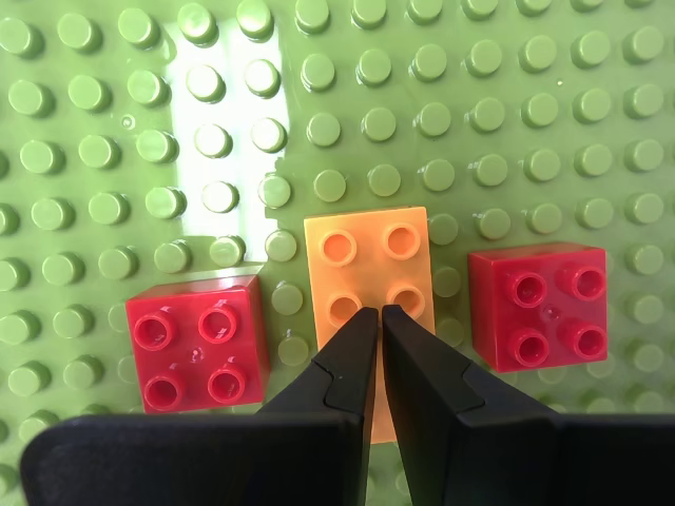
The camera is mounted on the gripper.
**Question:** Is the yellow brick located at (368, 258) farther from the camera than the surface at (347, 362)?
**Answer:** yes

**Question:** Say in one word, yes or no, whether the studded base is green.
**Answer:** Yes

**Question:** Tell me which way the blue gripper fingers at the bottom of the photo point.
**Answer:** The gripper fingers are black, not blue, and they point up into the photo.

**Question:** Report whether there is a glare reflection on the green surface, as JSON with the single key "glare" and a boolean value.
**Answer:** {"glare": true}

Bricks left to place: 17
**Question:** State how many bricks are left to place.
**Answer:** 17 bricks

